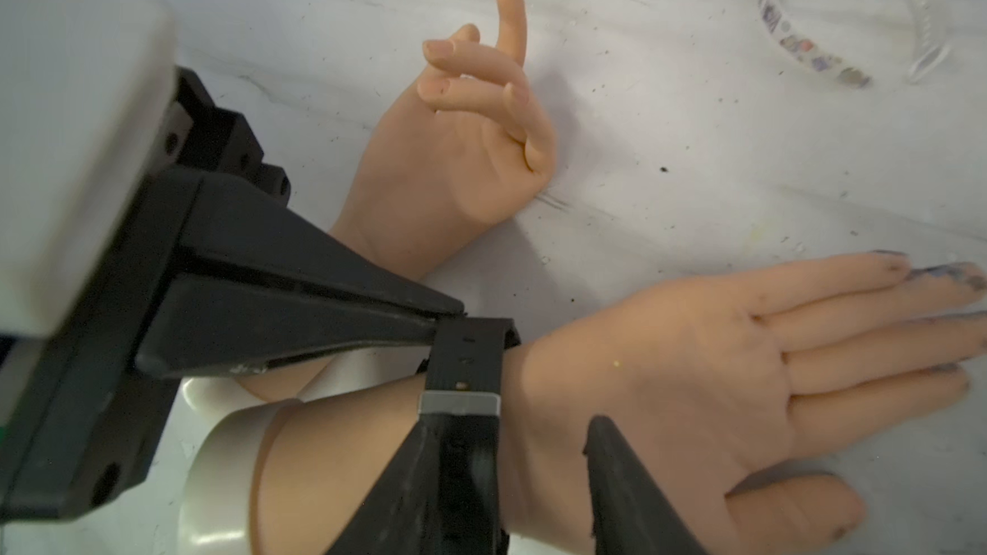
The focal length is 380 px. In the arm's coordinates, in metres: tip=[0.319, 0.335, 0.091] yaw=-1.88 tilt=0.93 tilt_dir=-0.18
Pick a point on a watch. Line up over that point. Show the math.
Watch: pixel (465, 360)
Where the gripper would land: (520, 438)
Offset right in the picture ≈ -0.013 m
Offset up in the picture ≈ 0.018 m
Picture right, in the arm's axes = (cos(yaw), sin(yaw)) = (cos(-1.88), sin(-1.88)) = (-0.304, -0.953)
Picture up, in the arm's axes = (-sin(yaw), cos(yaw)) = (0.953, -0.304)
Move = offset right * picture right + offset up * picture up = -0.013 * (-0.304, -0.953) + 0.018 * (0.953, -0.304) = (0.021, 0.007) m
New position = tip + move = (0.319, 0.335) + (0.021, 0.007) = (0.340, 0.342) m
Length of the move = sqrt(0.021^2 + 0.007^2) = 0.022 m
Lined up to begin with (within 0.02 m)? 0.022 >= 0.02, so no
